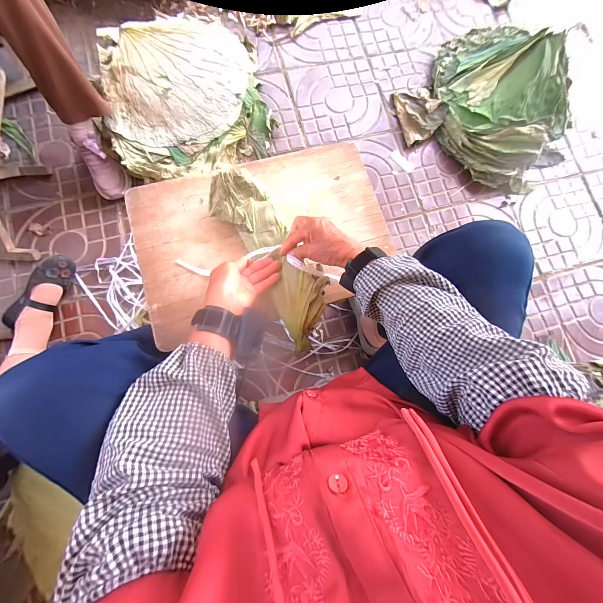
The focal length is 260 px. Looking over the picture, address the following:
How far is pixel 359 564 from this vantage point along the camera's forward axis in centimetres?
14.8

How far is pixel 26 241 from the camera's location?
78.0cm

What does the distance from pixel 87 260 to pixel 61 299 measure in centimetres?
12.7

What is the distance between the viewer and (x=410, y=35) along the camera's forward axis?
0.938 meters

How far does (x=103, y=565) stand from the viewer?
0.180 meters

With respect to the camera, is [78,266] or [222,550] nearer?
[222,550]

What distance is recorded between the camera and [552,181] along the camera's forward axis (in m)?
0.892

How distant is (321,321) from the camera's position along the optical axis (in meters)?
0.782

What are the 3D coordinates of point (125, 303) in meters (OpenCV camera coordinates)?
(-0.503, 0.005, 0.747)

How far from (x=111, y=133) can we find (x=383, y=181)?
31.62 inches

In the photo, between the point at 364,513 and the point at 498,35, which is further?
the point at 498,35

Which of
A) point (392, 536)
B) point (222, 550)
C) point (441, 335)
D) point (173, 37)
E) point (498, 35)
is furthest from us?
point (498, 35)

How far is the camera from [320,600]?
14.4cm

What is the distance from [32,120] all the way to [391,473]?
131.6 cm

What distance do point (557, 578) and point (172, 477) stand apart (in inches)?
10.60

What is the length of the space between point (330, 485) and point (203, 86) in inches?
38.00

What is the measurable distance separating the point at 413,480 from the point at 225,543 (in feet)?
0.455

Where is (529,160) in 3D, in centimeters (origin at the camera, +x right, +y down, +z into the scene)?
(72.0, -44.5, 82.3)

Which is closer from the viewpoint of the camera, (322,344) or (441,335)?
(441,335)

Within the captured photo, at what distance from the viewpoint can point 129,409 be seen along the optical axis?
27.9 cm

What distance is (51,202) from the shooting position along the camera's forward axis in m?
0.783

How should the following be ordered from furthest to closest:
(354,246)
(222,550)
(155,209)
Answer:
(155,209), (354,246), (222,550)

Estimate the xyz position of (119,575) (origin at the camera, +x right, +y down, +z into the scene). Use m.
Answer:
(-0.127, 0.191, 0.182)
